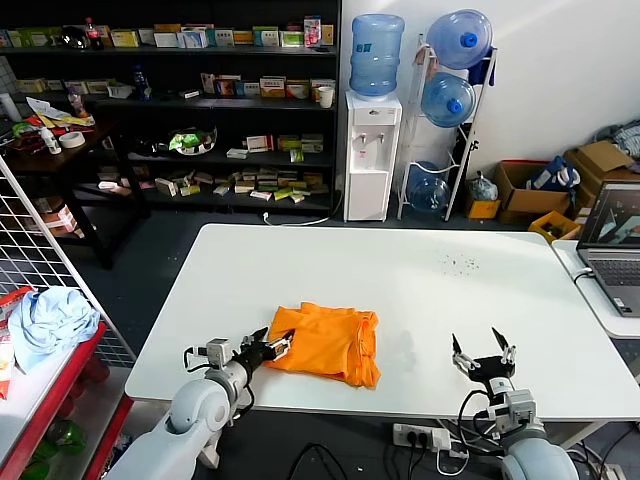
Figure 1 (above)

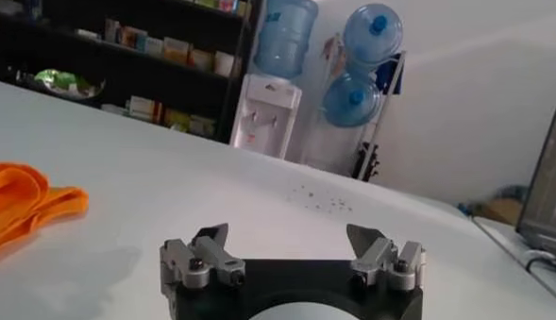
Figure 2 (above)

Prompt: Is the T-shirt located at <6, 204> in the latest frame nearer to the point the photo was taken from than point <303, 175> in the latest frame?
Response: yes

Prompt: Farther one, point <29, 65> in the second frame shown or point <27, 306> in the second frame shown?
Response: point <29, 65> in the second frame shown

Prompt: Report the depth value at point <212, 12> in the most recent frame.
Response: approx. 1608 mm

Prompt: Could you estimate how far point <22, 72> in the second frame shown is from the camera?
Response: approx. 1780 mm

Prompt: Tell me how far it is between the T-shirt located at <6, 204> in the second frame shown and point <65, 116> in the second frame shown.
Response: approx. 369 mm

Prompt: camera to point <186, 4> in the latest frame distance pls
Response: approx. 1594 mm

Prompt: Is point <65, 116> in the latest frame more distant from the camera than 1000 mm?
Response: no

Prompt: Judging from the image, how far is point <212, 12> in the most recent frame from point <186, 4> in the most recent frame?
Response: approx. 141 mm

